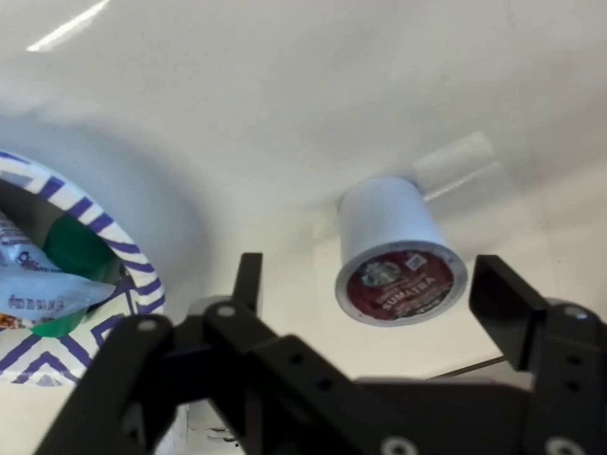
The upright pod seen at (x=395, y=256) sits 16.3cm from the camera.
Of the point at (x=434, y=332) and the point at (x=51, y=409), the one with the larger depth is the point at (x=51, y=409).
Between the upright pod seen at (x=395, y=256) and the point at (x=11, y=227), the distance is 14.2cm.
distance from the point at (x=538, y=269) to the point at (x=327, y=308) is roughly 11.0cm
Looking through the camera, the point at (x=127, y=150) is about 18.0cm away.
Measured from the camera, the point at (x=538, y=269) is 24.2cm away.
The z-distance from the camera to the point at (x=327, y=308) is 25.7cm.
